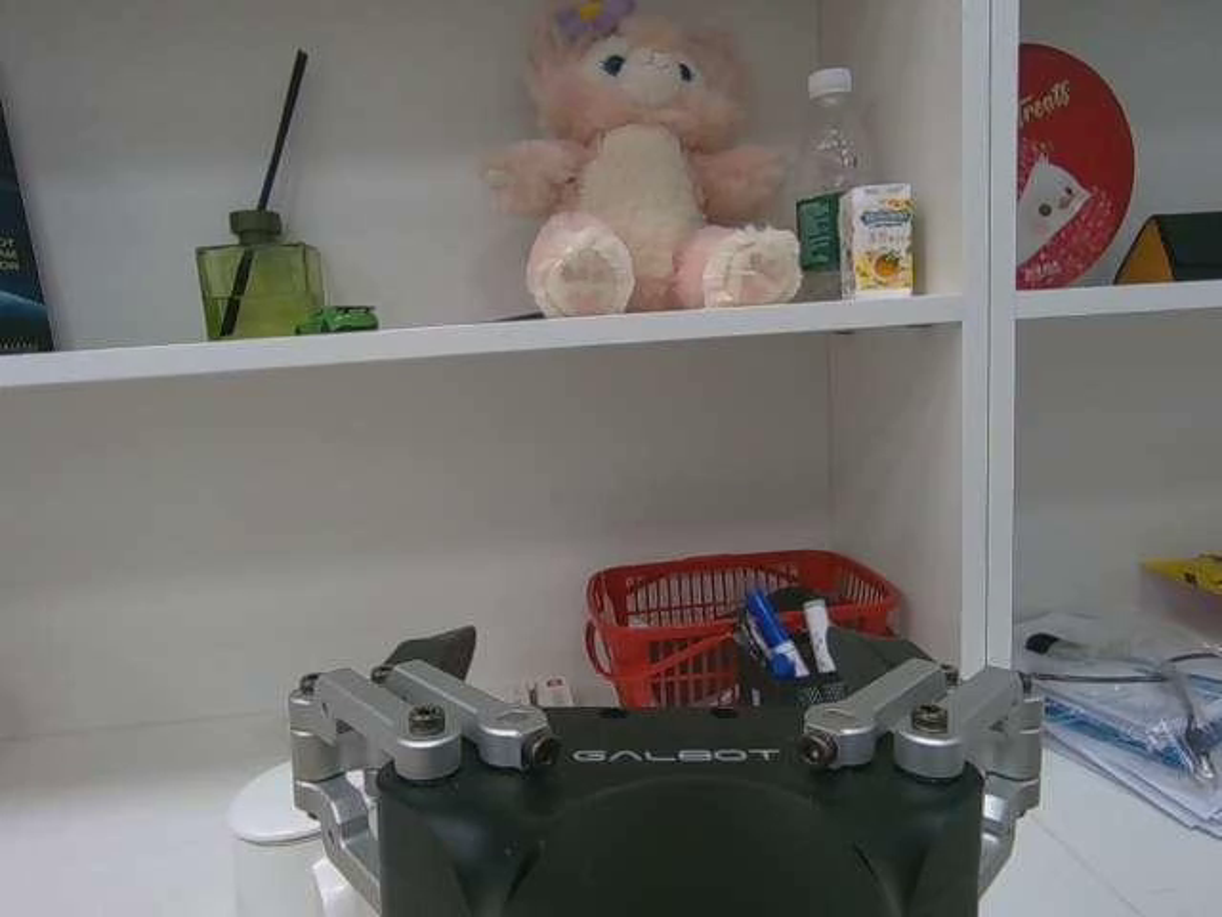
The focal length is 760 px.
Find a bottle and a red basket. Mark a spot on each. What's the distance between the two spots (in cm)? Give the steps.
Bottle: at (260, 285), depth ≈ 63.7 cm
Red basket: at (684, 600), depth ≈ 74.5 cm
Gap in the image plane ≈ 46.8 cm
Depth gap = 74.5 - 63.7 = 10.8 cm
Distance = √(gap in the image plane² + depth gap²) = √(46.8² + 10.8²) = 48.0 cm
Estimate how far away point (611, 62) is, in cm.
58.9
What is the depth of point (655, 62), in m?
0.581
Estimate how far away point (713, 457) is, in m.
0.738
